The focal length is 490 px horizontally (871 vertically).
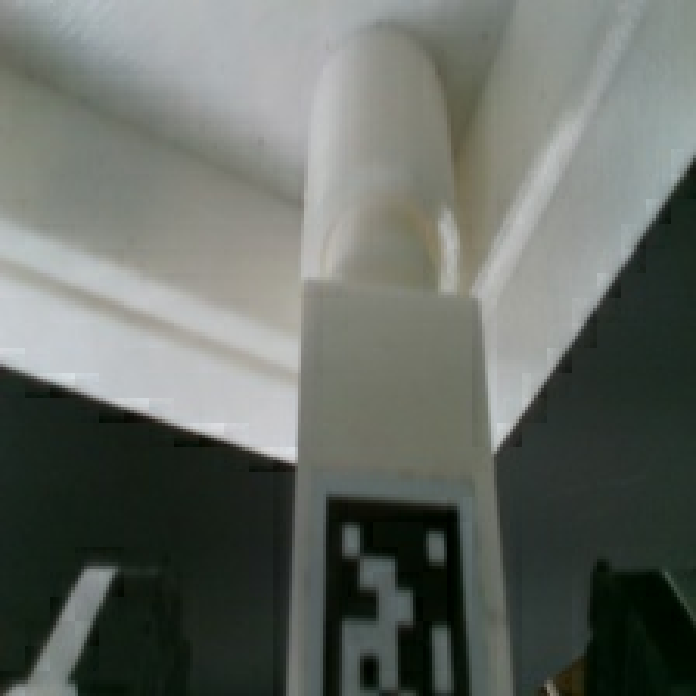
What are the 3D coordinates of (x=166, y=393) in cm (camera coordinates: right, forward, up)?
(-4.6, 12.1, -0.7)

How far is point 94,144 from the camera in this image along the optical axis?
0.113m

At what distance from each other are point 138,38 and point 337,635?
0.085 metres

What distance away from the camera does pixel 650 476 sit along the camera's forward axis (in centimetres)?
19.8

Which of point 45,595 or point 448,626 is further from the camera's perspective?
point 45,595

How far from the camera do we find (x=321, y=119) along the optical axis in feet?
0.349

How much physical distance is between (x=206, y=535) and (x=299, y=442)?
16.2cm

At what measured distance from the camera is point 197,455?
19.1 cm

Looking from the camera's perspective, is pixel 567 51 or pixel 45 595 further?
pixel 45 595

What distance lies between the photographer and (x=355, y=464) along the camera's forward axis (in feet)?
0.251

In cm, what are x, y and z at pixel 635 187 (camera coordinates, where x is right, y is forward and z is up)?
(5.3, 9.3, 1.6)

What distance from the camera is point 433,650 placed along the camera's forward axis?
70 mm

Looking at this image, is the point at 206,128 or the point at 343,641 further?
the point at 206,128

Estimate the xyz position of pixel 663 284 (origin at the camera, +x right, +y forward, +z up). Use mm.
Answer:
(92, 146, 10)

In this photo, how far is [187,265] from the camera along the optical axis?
111 millimetres

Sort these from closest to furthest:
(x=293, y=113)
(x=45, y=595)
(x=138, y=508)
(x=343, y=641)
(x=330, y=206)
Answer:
1. (x=343, y=641)
2. (x=330, y=206)
3. (x=293, y=113)
4. (x=138, y=508)
5. (x=45, y=595)

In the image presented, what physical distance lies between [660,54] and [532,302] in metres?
0.037

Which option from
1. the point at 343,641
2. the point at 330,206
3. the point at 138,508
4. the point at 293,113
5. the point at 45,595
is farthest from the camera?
the point at 45,595

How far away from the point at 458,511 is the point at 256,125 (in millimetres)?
73

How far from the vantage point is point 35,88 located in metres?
0.113

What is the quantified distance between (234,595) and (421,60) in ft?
0.644

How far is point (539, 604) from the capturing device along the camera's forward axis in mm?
255

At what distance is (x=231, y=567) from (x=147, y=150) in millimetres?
148
